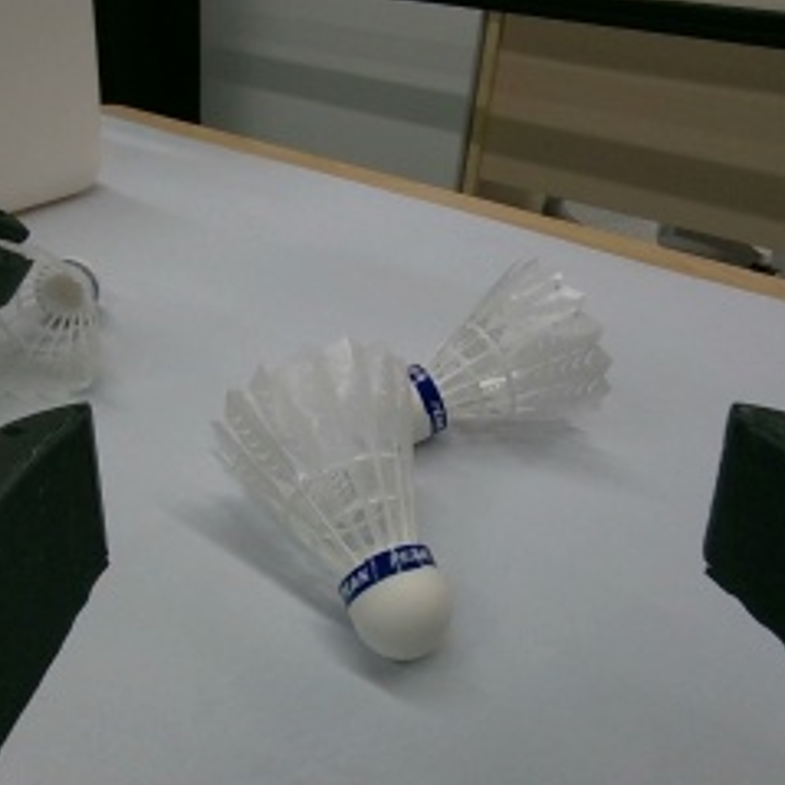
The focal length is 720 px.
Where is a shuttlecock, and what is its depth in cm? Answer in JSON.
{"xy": [313, 448], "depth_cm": 19.3}
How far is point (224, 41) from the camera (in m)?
1.704
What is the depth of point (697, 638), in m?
0.193
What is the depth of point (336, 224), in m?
0.435
